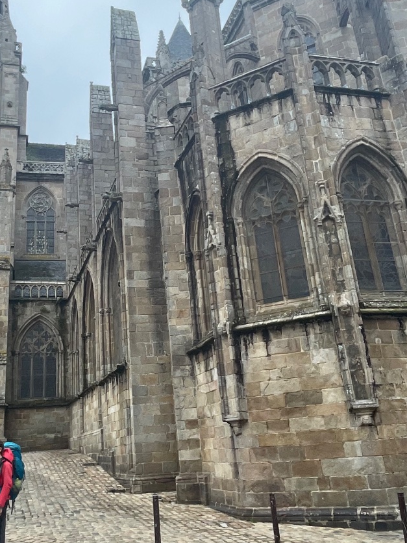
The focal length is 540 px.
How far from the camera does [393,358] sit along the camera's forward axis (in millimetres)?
10200

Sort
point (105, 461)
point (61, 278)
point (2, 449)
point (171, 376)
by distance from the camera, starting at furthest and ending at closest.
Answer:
point (61, 278) > point (105, 461) > point (171, 376) > point (2, 449)

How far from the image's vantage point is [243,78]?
1268 centimetres

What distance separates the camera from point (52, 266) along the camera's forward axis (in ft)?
102

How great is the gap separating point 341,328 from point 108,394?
943cm

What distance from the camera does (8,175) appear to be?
29.8m

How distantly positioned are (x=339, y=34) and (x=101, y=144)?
10.3 m

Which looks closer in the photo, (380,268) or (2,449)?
(2,449)

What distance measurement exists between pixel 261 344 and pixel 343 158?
4323 mm

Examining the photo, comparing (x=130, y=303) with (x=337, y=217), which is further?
(x=130, y=303)

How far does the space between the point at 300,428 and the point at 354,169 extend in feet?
18.5

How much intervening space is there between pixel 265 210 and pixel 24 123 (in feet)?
95.4

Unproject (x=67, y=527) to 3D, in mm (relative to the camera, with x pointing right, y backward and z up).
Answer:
(-2382, -9448, -4437)

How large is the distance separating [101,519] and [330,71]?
34.5ft

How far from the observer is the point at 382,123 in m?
12.2

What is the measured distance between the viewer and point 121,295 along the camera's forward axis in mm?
15779

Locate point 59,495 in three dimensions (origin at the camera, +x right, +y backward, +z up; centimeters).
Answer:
(-346, -1290, -533)

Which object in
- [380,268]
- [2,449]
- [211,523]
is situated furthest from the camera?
[380,268]

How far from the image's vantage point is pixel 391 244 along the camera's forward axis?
38.5ft

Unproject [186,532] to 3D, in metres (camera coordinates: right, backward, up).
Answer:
(-0.30, -8.98, -4.21)

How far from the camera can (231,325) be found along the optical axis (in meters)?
11.0

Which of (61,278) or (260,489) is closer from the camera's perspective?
(260,489)

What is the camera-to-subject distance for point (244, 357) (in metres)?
10.8
